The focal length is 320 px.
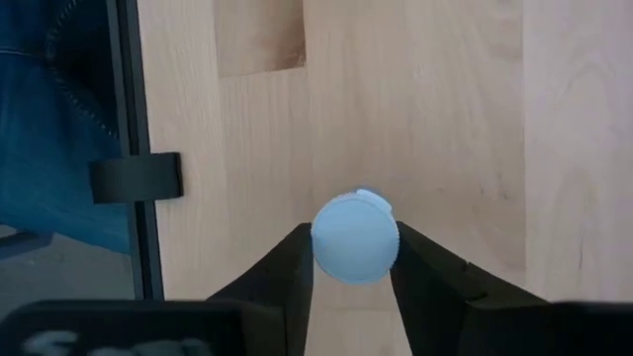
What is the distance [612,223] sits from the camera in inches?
5.13

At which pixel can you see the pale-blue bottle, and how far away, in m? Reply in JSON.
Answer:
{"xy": [355, 240], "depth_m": 0.093}

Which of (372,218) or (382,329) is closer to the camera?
(372,218)

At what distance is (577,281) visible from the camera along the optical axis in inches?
5.29

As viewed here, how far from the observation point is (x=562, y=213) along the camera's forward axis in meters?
0.134

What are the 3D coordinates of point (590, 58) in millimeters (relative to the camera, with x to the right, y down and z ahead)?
(110, -49, 128)

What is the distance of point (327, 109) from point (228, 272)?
0.326ft

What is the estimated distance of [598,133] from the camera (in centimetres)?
12.9

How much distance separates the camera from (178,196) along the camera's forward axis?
0.169 metres

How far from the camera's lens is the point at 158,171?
0.168 m

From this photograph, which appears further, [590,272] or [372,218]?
[590,272]

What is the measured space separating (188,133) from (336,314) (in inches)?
4.77

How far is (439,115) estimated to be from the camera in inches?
5.59

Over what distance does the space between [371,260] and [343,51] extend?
0.101m

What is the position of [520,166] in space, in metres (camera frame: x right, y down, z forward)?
(0.087, -0.006, 0.136)

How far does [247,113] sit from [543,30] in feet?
0.444

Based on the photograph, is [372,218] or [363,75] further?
[363,75]

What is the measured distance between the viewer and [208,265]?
17.2 cm
